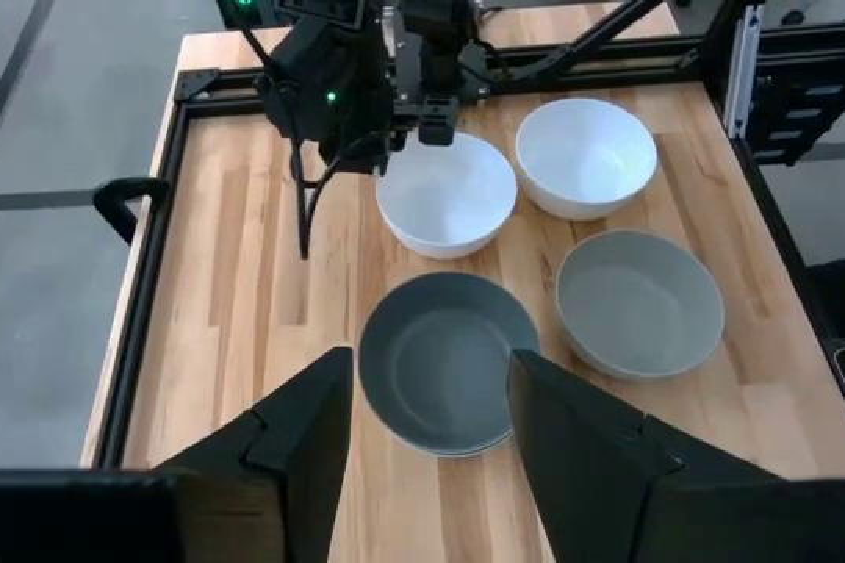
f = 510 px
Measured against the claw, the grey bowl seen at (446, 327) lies right.
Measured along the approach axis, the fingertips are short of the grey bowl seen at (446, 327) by 14.3 in.
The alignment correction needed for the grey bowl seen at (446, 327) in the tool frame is 1.6 in right and 6.1 in down.
